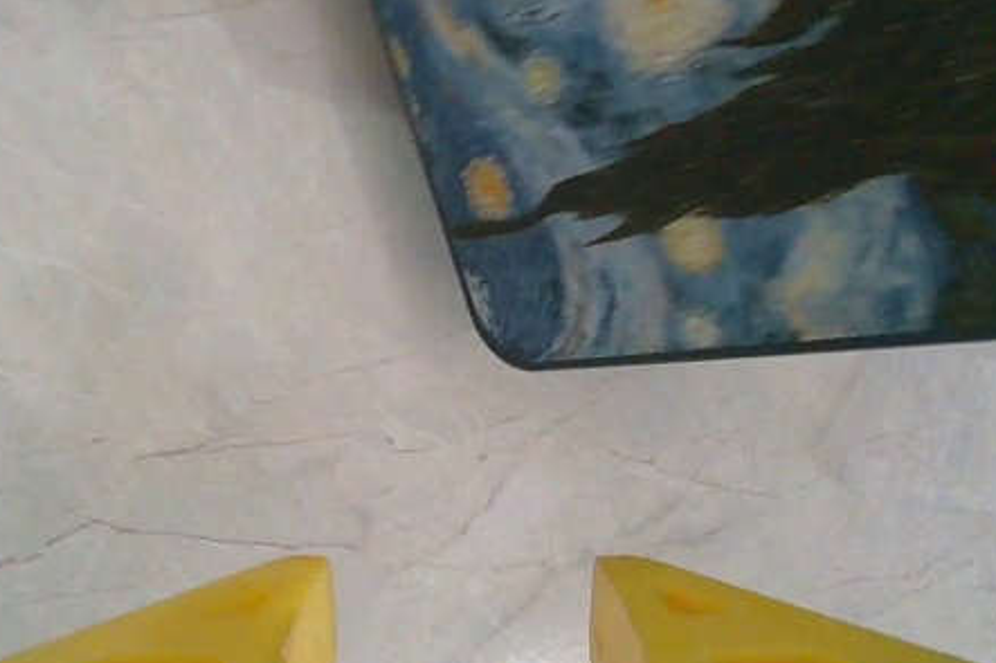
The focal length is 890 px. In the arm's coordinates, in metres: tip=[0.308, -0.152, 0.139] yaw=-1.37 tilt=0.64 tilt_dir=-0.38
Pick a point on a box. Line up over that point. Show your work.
Box: at (763, 21)
Where the gripper would land: (263, 457)
Error right in the picture ≈ 0.054 m
Error up in the picture ≈ 0.074 m
Picture right, in the arm's axes = (cos(yaw), sin(yaw)) = (cos(-1.37), sin(-1.37)) = (0.199, -0.980)
Picture up, in the arm's axes = (-sin(yaw), cos(yaw)) = (0.980, 0.199)
Move = error right × picture right + error up × picture up = 0.054 × (0.199, -0.980) + 0.074 × (0.980, 0.199) = (0.083, -0.038) m
Target = tip + move = (0.308, -0.152) + (0.083, -0.038) = (0.391, -0.190) m
Length of the move = √(0.083² + (-0.038)²) = 0.091 m
Lined up before moving (within 0.02 m)? 0.091 ≥ 0.02, so no
